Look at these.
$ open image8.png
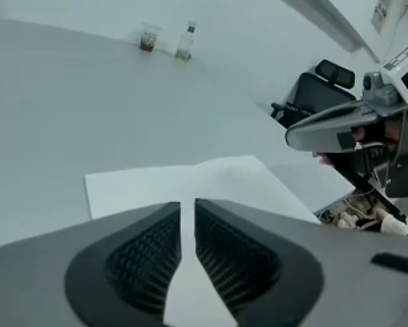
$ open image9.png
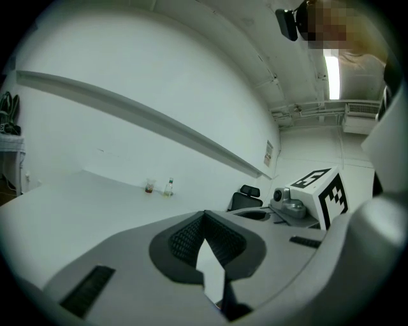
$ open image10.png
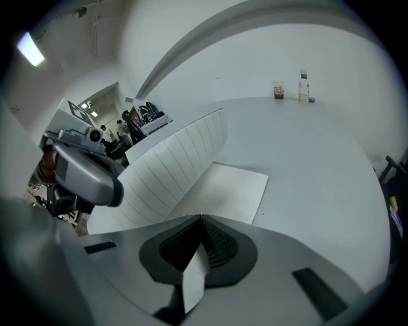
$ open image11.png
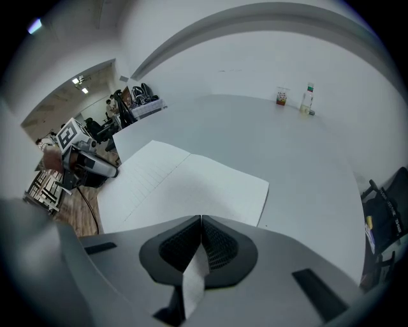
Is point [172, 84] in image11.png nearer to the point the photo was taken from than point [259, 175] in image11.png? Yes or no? no
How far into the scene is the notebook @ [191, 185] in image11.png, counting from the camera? 151 mm
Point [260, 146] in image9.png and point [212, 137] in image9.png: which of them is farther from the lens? point [260, 146] in image9.png
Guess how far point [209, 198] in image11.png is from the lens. 132 mm
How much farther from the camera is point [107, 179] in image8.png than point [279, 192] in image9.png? 98 mm
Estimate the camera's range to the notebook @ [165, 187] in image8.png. 254 mm
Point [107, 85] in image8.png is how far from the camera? 395 mm
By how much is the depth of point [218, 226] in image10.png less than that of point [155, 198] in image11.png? 65 mm
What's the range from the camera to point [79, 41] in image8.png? 558 mm
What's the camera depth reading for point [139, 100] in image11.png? 1337 mm
